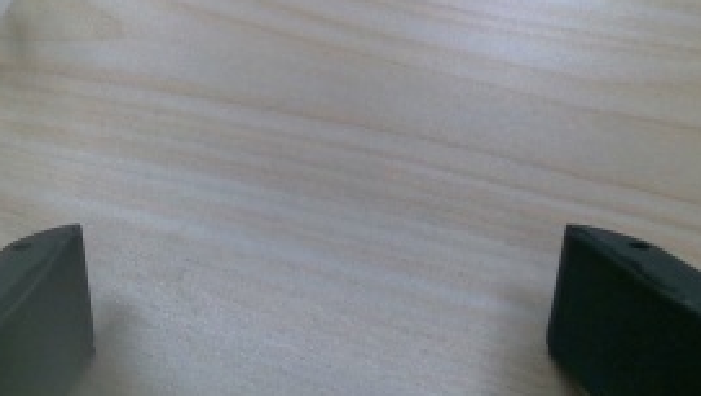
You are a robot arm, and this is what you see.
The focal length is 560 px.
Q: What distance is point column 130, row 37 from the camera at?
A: Around 155 millimetres.
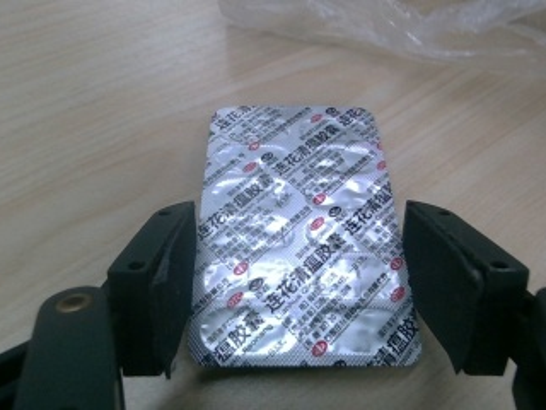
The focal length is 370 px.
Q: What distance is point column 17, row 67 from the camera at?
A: Around 152 millimetres.
